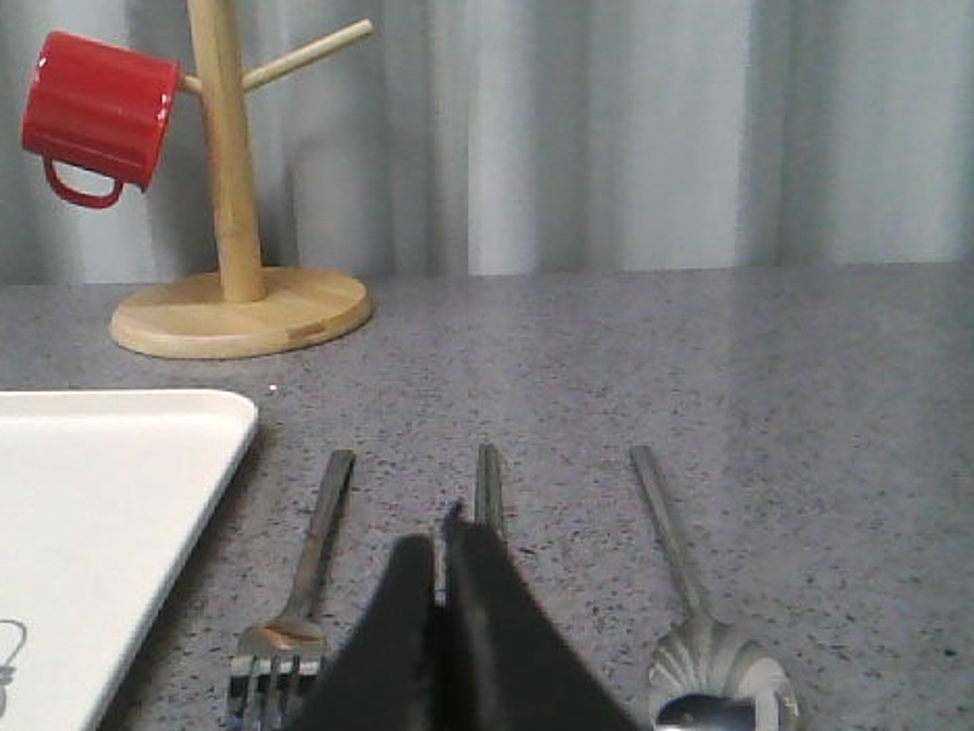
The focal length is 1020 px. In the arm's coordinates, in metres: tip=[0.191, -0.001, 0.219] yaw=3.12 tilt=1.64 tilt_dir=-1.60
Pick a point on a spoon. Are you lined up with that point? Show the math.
Spoon: at (721, 700)
Where the gripper would land if it went straight down: below the picture
Error right in the picture ≈ 0.063 m
Error up in the picture ≈ 0.118 m
Picture right, in the arm's axes = (cos(yaw), sin(yaw)) = (cos(3.12), sin(3.12)) = (-1.000, 0.022)
Picture up, in the arm's axes = (-sin(yaw), cos(yaw)) = (-0.022, -1.000)
Move = error right × picture right + error up × picture up = 0.063 × (-1.000, 0.022) + 0.118 × (-0.022, -1.000) = (-0.066, -0.117) m
Target = tip + move = (0.191, -0.001) + (-0.066, -0.117) = (0.125, -0.118) m
Distance to move = √((-0.066)² + (-0.117)²) = 0.134 m
Lined up (within 0.02 m)? 0.134 ≥ 0.02, so no
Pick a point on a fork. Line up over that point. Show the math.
Fork: at (294, 623)
Where the gripper would land if it went straight down: below the picture
Error right in the picture ≈ -0.047 m
Error up in the picture ≈ 0.145 m
Picture right, in the arm's axes = (cos(yaw), sin(yaw)) = (cos(3.12), sin(3.12)) = (-1.000, 0.022)
Picture up, in the arm's axes = (-sin(yaw), cos(yaw)) = (-0.022, -1.000)
Move = error right × picture right + error up × picture up = -0.047 × (-1.000, 0.022) + 0.145 × (-0.022, -1.000) = (0.044, -0.146) m
Target = tip + move = (0.191, -0.001) + (0.044, -0.146) = (0.235, -0.147) m
Distance to move = √(0.044² + (-0.146)²) = 0.152 m
Lined up before moving (within 0.02 m)? 0.152 ≥ 0.02, so no
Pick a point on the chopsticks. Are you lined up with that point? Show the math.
Chopsticks: at (488, 477)
Where the gripper would land if it went straight down: below the picture
Error right in the picture ≈ 0.011 m
Error up in the picture ≈ 0.259 m
Picture right, in the arm's axes = (cos(yaw), sin(yaw)) = (cos(3.12), sin(3.12)) = (-1.000, 0.022)
Picture up, in the arm's axes = (-sin(yaw), cos(yaw)) = (-0.022, -1.000)
Move = error right × picture right + error up × picture up = 0.011 × (-1.000, 0.022) + 0.259 × (-0.022, -1.000) = (-0.017, -0.259) m
Target = tip + move = (0.191, -0.001) + (-0.017, -0.259) = (0.174, -0.260) m
Distance to move = √((-0.017)² + (-0.259)²) = 0.260 m
Lined up (within 0.02 m)? 0.260 ≥ 0.02, so no
